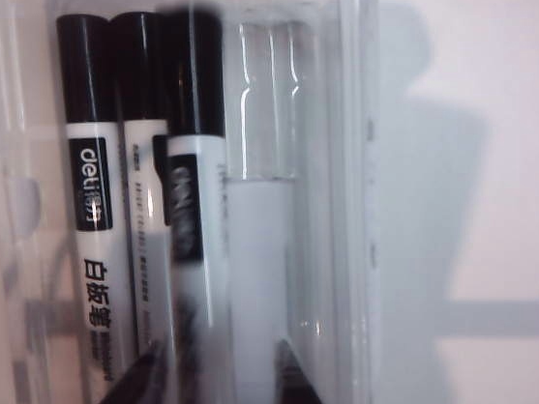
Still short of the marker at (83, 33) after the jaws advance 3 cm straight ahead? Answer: Yes
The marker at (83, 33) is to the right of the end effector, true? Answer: No
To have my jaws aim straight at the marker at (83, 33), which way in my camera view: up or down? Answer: Up
